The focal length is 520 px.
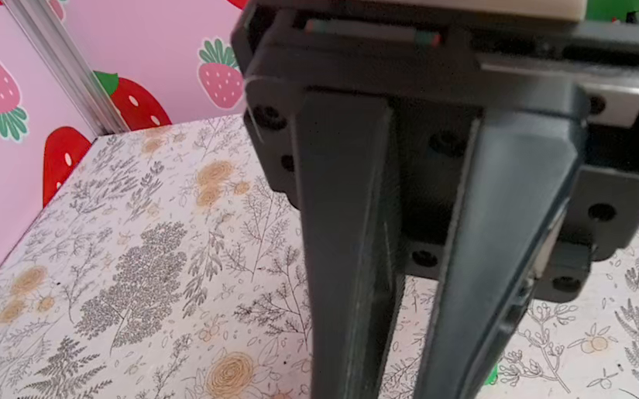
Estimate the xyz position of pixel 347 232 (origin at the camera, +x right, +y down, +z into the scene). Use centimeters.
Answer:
(0.6, 0.7, 10.3)

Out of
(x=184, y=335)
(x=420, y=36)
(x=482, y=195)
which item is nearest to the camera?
(x=482, y=195)

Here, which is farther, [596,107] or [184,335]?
[184,335]

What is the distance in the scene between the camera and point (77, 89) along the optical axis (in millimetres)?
819

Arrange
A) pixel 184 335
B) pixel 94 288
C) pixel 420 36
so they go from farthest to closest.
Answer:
pixel 94 288 > pixel 184 335 > pixel 420 36

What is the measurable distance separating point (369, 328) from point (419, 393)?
0.017 m

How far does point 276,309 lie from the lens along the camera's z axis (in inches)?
17.35

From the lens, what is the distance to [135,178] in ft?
2.253

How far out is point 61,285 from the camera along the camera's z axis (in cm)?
57.0

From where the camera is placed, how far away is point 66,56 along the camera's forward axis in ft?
2.620

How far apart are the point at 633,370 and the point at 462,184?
0.922ft

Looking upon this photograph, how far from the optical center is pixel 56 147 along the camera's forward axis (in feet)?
2.571

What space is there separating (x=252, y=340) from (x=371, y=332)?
337mm

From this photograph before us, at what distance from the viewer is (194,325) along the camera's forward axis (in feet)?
1.511

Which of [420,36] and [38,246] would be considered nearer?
[420,36]

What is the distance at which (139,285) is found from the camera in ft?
1.732

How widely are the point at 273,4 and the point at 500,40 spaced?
0.052m

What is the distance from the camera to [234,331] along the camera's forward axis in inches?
17.29

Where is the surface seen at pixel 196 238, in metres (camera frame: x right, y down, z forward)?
(-0.122, 0.042, 0.553)

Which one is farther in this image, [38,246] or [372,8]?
[38,246]

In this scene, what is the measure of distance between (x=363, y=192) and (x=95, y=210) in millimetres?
615

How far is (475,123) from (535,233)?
0.92 inches

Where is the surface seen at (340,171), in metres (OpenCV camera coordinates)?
(0.005, -0.004, 0.107)
